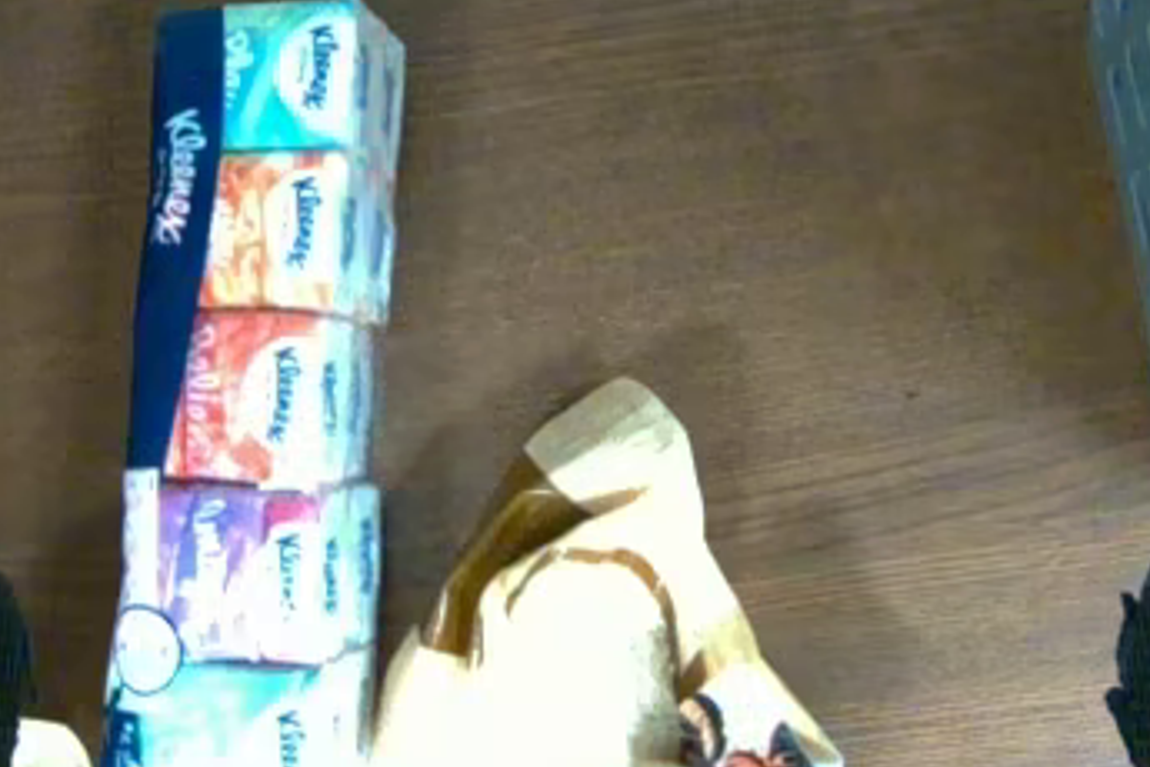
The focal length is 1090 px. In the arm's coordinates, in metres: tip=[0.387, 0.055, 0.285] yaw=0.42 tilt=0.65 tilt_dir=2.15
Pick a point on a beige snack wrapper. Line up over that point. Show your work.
Beige snack wrapper: at (581, 675)
Going straight down, the gripper lands at: (690, 492)
Gap right in the picture ≈ -0.034 m
Gap up in the picture ≈ -0.057 m
Picture right, in the arm's axes = (cos(yaw), sin(yaw)) = (cos(0.42), sin(0.42)) = (0.913, 0.408)
Picture up, in the arm's axes = (-sin(yaw), cos(yaw)) = (-0.408, 0.913)
Move = gap right × picture right + gap up × picture up = -0.034 × (0.913, 0.408) + (-0.057) × (-0.408, 0.913) = (-0.008, -0.066) m
Goal = tip + move = (0.387, 0.055) + (-0.008, -0.066) = (0.379, -0.011) m
Length of the move = √((-0.008)² + (-0.066)²) = 0.066 m
Lined up already (within 0.02 m)? 0.066 ≥ 0.02, so no
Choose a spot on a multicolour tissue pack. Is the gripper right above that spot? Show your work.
Multicolour tissue pack: at (248, 598)
Going straight down, the gripper lands at: (690, 492)
Gap right in the picture ≈ -0.134 m
Gap up in the picture ≈ -0.033 m
Picture right, in the arm's axes = (cos(yaw), sin(yaw)) = (cos(0.42), sin(0.42)) = (0.913, 0.408)
Picture up, in the arm's axes = (-sin(yaw), cos(yaw)) = (-0.408, 0.913)
Move = gap right × picture right + gap up × picture up = -0.134 × (0.913, 0.408) + (-0.033) × (-0.408, 0.913) = (-0.109, -0.085) m
Goal = tip + move = (0.387, 0.055) + (-0.109, -0.085) = (0.278, -0.030) m
Length of the move = √((-0.109)² + (-0.085)²) = 0.138 m
Lined up (within 0.02 m)? 0.138 ≥ 0.02, so no
